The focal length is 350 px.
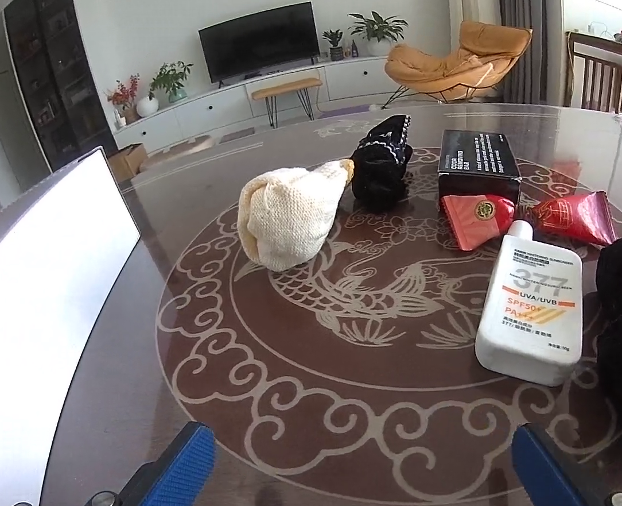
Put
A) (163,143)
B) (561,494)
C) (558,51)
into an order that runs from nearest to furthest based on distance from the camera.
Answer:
(561,494) → (558,51) → (163,143)

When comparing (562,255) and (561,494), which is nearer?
(561,494)

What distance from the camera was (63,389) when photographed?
0.581 feet

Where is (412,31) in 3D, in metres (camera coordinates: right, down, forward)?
(0.700, -1.809, 2.340)

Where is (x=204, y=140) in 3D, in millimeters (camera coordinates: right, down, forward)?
(-809, -868, 2508)

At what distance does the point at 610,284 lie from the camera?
0.13m

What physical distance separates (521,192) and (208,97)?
8.954 feet

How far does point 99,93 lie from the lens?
242.5 centimetres

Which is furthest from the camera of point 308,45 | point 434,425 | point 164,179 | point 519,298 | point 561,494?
point 308,45

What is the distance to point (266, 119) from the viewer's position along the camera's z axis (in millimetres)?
2621

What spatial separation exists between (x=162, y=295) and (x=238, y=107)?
8.701 ft

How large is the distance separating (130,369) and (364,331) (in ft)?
0.46

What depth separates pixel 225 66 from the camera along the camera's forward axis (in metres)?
2.51

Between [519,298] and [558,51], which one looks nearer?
[519,298]

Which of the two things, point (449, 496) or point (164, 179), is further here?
point (164, 179)

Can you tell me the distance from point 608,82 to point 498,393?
7.777ft

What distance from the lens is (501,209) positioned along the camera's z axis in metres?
0.19

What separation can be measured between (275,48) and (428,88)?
1392 millimetres

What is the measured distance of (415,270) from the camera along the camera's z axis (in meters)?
0.20

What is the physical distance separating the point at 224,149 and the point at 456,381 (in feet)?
1.51

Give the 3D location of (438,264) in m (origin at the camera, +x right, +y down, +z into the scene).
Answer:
(0.074, 0.005, 0.198)

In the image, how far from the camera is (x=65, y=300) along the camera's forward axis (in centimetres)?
20.9

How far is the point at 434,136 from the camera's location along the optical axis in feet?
1.26
